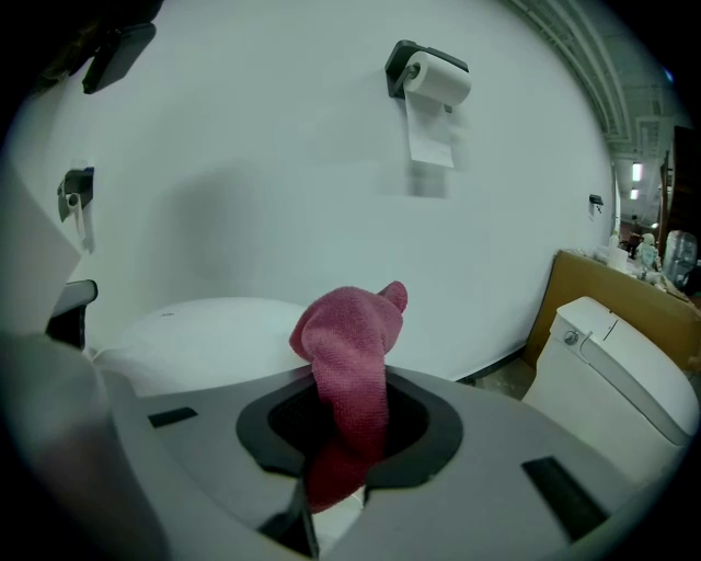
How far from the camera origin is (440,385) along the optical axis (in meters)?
0.066

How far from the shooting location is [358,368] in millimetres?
74

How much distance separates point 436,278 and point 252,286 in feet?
1.439

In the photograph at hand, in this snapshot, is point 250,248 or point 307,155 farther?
point 250,248

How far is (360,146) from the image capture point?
27.2cm

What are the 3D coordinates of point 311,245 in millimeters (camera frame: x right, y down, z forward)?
(-83, -73, 325)

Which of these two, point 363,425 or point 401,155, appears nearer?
point 363,425

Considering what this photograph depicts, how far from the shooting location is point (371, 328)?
8.5 cm

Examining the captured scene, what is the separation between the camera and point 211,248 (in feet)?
0.948

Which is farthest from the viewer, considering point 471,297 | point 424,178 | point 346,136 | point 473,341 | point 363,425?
point 473,341

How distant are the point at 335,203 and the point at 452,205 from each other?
275mm

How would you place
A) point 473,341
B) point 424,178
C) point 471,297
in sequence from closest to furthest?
point 424,178 < point 471,297 < point 473,341

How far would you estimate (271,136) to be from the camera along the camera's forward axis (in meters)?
0.239

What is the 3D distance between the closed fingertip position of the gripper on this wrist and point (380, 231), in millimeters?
286

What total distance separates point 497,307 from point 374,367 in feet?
2.131

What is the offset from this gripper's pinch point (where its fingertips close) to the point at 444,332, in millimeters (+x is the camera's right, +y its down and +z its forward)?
(287, 103, 353)

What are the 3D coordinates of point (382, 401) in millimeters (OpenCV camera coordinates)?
(15, 59, 71)

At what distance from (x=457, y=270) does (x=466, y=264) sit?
0.108 feet

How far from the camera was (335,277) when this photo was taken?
0.355 meters

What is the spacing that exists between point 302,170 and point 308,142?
57mm

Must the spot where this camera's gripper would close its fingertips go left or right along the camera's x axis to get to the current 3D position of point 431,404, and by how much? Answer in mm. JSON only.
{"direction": "right", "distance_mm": 38}

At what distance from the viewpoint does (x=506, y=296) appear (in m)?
0.472

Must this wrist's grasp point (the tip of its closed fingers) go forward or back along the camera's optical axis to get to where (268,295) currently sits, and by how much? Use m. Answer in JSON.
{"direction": "forward", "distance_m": 0.239}

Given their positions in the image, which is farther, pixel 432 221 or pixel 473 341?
pixel 473 341

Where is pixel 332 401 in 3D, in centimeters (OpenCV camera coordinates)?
(-1.0, 6.0, 7.2)

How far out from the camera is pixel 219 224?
0.909 feet

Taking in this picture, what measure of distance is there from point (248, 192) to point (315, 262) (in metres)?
0.198
